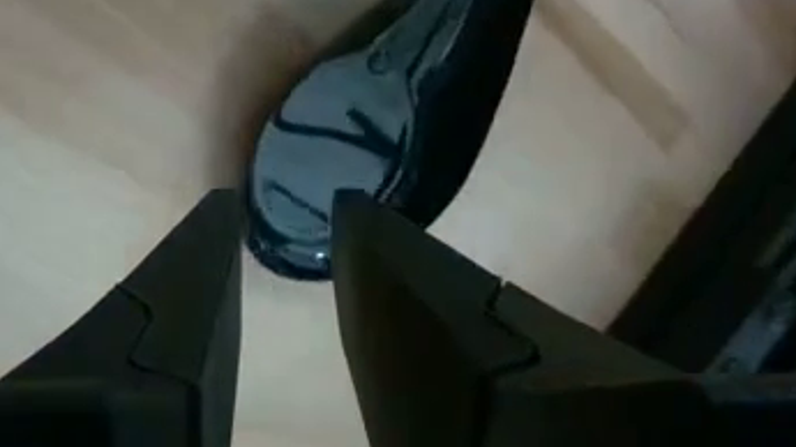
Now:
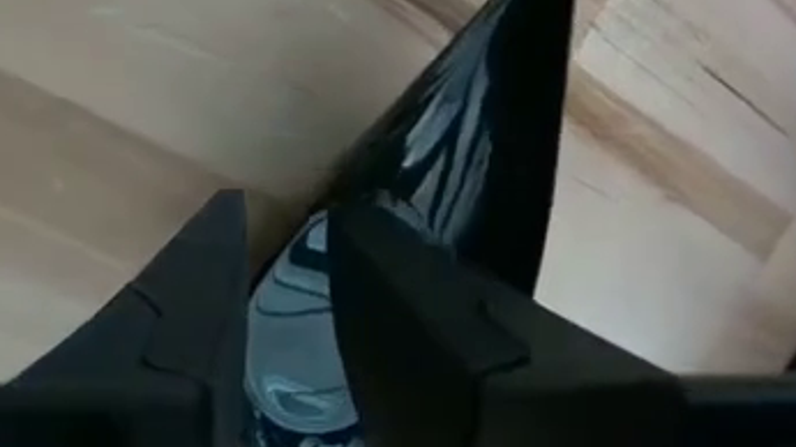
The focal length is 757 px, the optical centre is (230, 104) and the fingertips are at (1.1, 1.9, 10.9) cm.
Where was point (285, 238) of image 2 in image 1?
[305, 70]
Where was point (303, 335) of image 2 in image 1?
[310, 155]
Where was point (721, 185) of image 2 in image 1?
[642, 84]
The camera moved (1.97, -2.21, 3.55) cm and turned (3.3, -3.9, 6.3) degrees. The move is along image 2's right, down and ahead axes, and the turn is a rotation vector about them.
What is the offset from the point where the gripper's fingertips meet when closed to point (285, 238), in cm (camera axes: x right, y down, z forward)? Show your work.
Match in image 1: (305, 70)
Lens distortion: small
Corrected for the turn = (305, 70) rotated by (-3.3, 3.9, -6.3) degrees = (355, 103)
Parallax in y = 103 - 238 = -135 px
Pixels from centre = 103 - 104 = -1 px
Depth = (focal length * move down - pixels from centre * move ahead) / parallax = (757 * (-2.21) - (-1) * 3.55) / (-135) = (-1672.97 - (-3.55)) / (-135) = -1669.42 / (-135) = 12.4 cm
Right of the camera = (x - centre x) * depth / focal length = (285 - 230) * 12.4 / 757 = 0.9 cm
Down from the camera = (y - centre y) * depth / focal length = (238 - 104) * 12.4 / 757 = 2.2 cm
Offset = (right, down, depth) - fingertips = (0.9, 2.2, 12.4) - (1.1, 1.9, 10.9) = (-0.2, 0.3, 1.5) cm
Is that point where the fingertips would close? maybe
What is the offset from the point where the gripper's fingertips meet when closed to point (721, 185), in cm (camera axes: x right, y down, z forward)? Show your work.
Match in image 1: (642, 84)
Lens distortion: small
Corrected for the turn = (642, 84) rotated by (-3.3, 3.9, -6.3) degrees = (708, 78)
Parallax in y = 78 - 185 = -107 px
Pixels from centre = 78 - 104 = -26 px
Depth = (focal length * move down - pixels from centre * move ahead) / parallax = (757 * (-2.21) - (-26) * 3.55) / (-107) = (-1672.97 - (-92.3)) / (-107) = -1580.67 / (-107) = 14.8 cm
Right of the camera = (x - centre x) * depth / focal length = (721 - 230) * 14.8 / 757 = 9.6 cm
Down from the camera = (y - centre y) * depth / focal length = (185 - 104) * 14.8 / 757 = 1.6 cm
Offset = (right, down, depth) - fingertips = (9.6, 1.6, 14.8) - (1.1, 1.9, 10.9) = (8.5, -0.3, 3.9) cm
Is that point where the fingertips would close? no
